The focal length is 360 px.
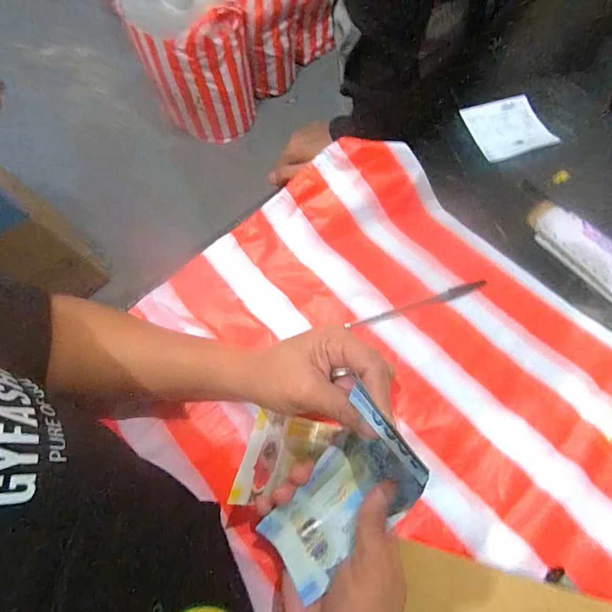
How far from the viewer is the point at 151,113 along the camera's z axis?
1557mm

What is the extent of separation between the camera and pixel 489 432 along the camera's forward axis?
0.315 metres

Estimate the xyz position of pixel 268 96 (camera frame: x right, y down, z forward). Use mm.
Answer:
(-164, -916, 1574)

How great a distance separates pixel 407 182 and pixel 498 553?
33.4cm

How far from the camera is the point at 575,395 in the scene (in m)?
0.320

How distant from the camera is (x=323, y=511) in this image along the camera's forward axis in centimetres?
25.0

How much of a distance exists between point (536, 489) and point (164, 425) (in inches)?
12.55

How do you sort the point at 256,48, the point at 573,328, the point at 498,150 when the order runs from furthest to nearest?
the point at 256,48, the point at 498,150, the point at 573,328

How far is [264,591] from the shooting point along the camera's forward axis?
269 millimetres

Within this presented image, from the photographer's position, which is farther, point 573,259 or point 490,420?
point 573,259

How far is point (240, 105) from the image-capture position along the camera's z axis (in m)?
1.427

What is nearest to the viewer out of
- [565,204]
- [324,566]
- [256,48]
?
[324,566]

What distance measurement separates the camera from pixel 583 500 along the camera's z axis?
29.2cm

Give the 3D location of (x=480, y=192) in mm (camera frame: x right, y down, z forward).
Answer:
(202, -132, 418)

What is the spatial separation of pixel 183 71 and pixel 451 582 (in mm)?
1575

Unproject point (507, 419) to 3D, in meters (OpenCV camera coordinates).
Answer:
(0.178, 0.100, 0.318)

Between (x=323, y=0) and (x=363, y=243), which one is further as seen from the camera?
(x=323, y=0)

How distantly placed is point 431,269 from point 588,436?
19.6 centimetres

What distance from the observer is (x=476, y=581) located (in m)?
0.256

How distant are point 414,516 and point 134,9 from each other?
1.584 meters

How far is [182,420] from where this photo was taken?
319 millimetres

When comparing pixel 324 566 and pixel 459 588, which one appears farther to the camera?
pixel 459 588

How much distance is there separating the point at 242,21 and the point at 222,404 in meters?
1.412
